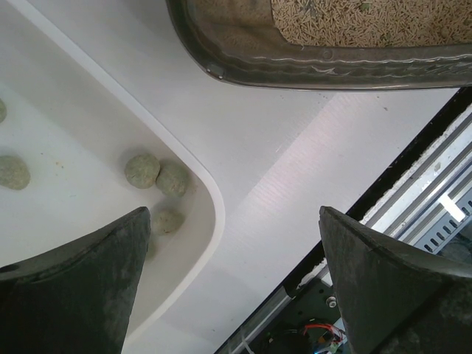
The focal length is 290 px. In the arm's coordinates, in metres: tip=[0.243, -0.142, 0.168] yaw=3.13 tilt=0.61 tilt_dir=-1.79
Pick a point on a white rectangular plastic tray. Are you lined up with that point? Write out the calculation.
White rectangular plastic tray: pixel (74, 125)
Going straight down, the gripper lands at: (214, 153)
Gap right in the picture ~ -0.129 m
Gap up in the picture ~ 0.034 m
Picture right, in the arm's axes = (cos(yaw), sin(yaw)) = (cos(3.13), sin(3.13)) = (-1.000, 0.012)
Picture up, in the arm's axes = (-sin(yaw), cos(yaw)) = (-0.012, -1.000)
Move = gap right * picture right + gap up * picture up = -0.129 * (-1.000, 0.012) + 0.034 * (-0.012, -1.000) = (0.129, -0.036) m
New position = tip + move = (0.243, -0.142) + (0.129, -0.036) = (0.372, -0.178) m
Distance to move = sqrt(0.129**2 + (-0.036)**2) = 0.134 m
Lined up (within 0.02 m)? 0.134 >= 0.02, so no
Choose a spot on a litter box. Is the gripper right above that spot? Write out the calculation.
Litter box: pixel (231, 37)
Going straight down, the gripper lands at: (214, 153)
Gap right in the picture ~ 0.010 m
Gap up in the picture ~ 0.097 m
Picture right, in the arm's axes = (cos(yaw), sin(yaw)) = (cos(3.13), sin(3.13)) = (-1.000, 0.012)
Picture up, in the arm's axes = (-sin(yaw), cos(yaw)) = (-0.012, -1.000)
Move = gap right * picture right + gap up * picture up = 0.010 * (-1.000, 0.012) + 0.097 * (-0.012, -1.000) = (-0.011, -0.097) m
New position = tip + move = (0.243, -0.142) + (-0.011, -0.097) = (0.232, -0.239) m
Distance to move = sqrt((-0.011)**2 + (-0.097)**2) = 0.098 m
Lined up (within 0.02 m)? 0.098 >= 0.02, so no
